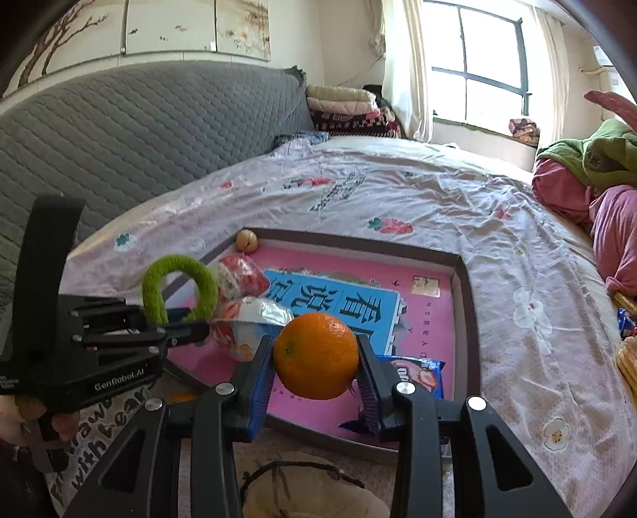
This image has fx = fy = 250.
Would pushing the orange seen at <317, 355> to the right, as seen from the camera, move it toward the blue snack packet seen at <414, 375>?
yes

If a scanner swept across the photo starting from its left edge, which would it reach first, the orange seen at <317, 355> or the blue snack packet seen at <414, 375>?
the orange

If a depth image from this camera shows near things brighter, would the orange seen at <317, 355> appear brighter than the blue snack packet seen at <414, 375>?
yes

